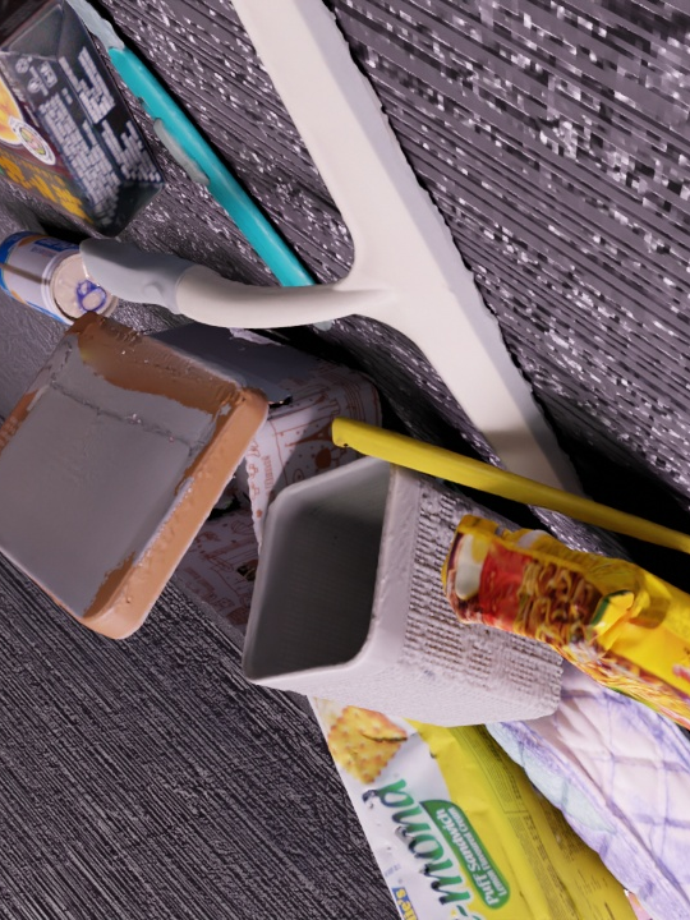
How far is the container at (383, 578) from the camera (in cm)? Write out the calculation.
Edges: (243, 658), (561, 658)
Physical span ≈ 13.8 cm
Span in pixels = 561 - 243 = 318 px
Focal length ≈ 1170 px
Depth = focal length · physical span / span in pixels = 1170 · 13.8 / 318 = 50.8 cm
